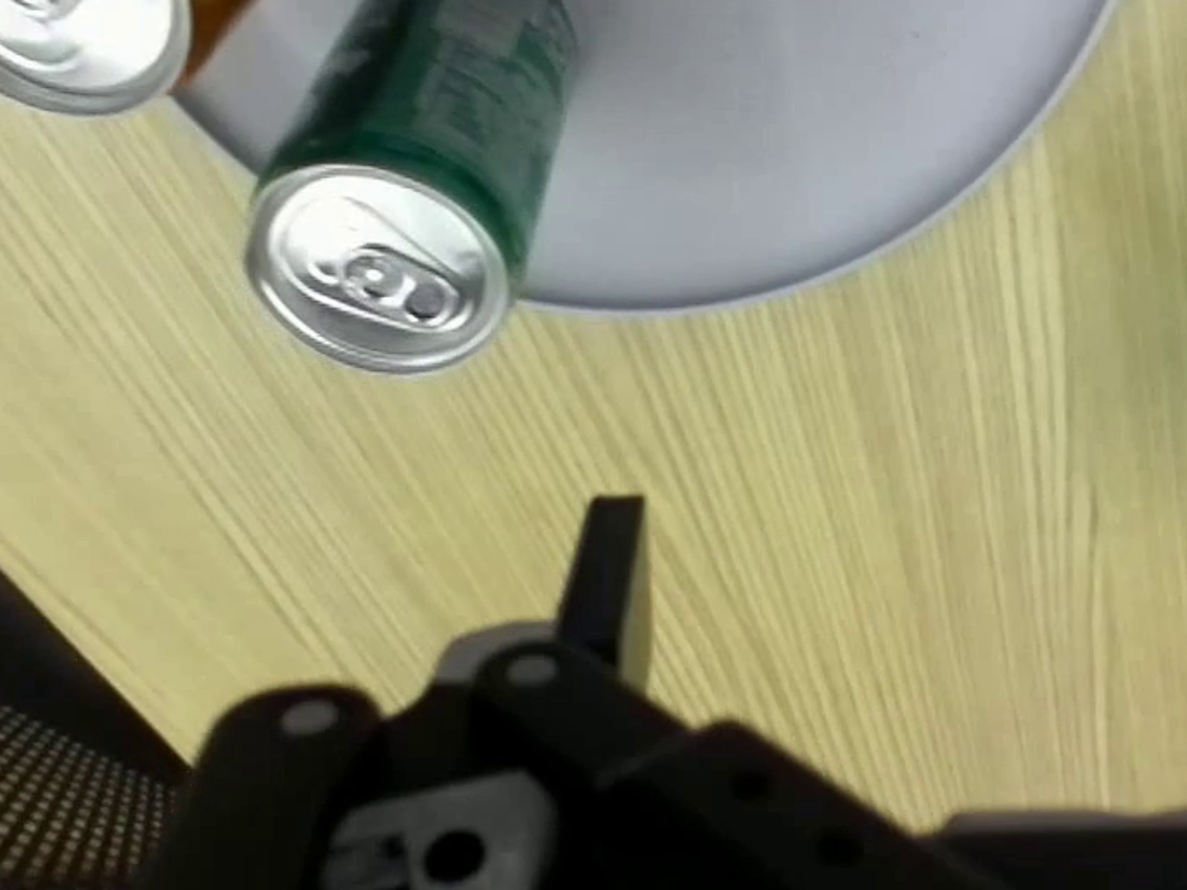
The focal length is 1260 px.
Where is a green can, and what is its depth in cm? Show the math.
Pixel: (405, 175)
Edge pixels: (311, 91), (537, 218)
Apparent size = √((537 − 311)² + (218 − 91)²) = 259 px
Actual size ≈ 5.2 cm
Depth = focal length × actual size / apparent size = 1260 × 5.2 / 259 = 25.3 cm
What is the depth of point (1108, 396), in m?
0.408
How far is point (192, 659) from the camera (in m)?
0.516
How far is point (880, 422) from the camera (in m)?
0.420
